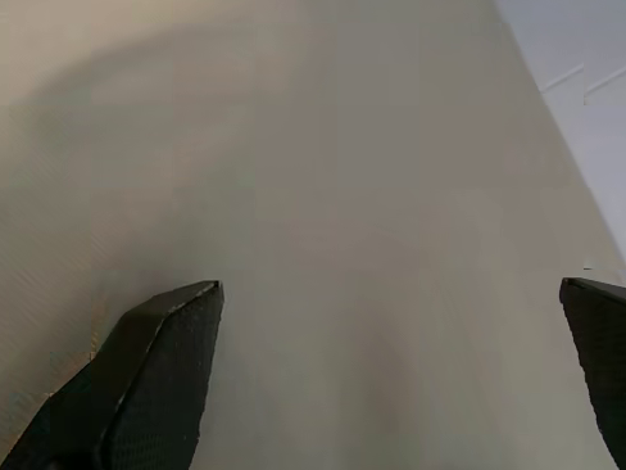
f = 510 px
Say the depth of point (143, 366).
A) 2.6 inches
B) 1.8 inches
A
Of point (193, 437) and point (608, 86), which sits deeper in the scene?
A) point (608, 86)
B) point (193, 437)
A
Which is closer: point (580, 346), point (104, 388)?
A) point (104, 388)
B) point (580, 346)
A
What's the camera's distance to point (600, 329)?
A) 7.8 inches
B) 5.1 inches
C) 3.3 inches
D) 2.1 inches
C
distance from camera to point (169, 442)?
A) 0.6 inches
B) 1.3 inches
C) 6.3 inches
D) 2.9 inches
D
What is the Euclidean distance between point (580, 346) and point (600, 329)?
0.4 inches
